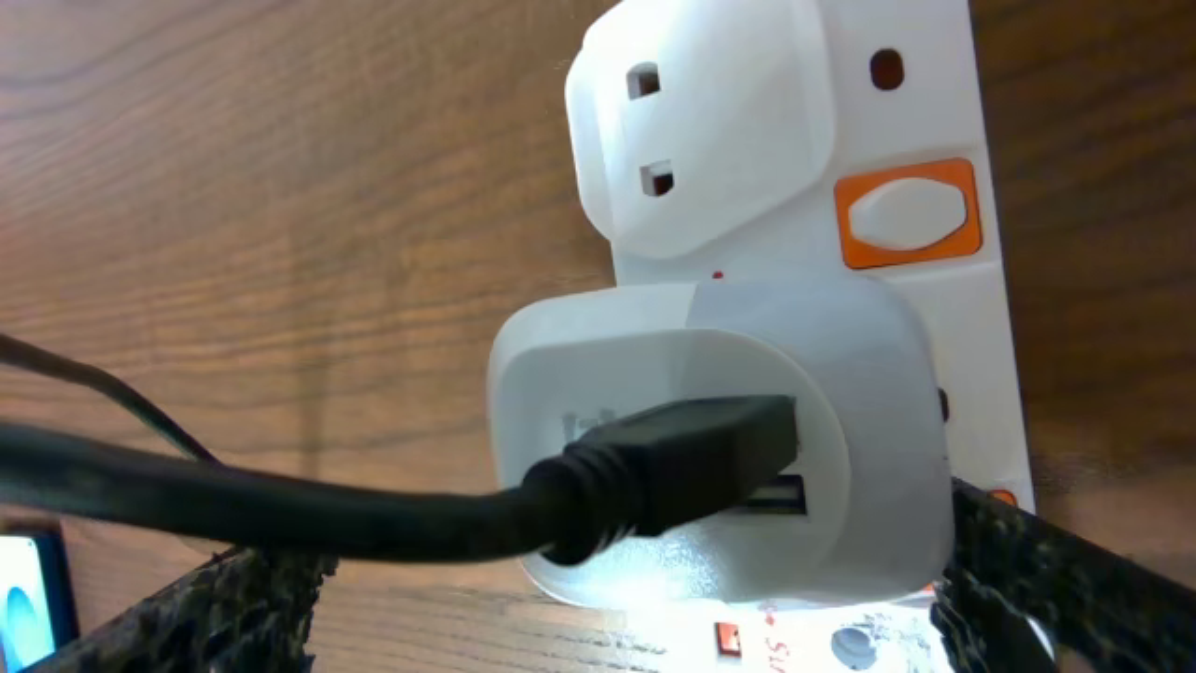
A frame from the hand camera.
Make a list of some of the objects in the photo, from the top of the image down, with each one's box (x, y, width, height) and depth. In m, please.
white power strip: [566, 0, 467, 510]; 0.102 m
white plug adapter: [566, 0, 269, 258]; 0.107 m
white plug adapter: [488, 275, 465, 333]; 0.073 m
black USB cable: [0, 338, 798, 227]; 0.050 m

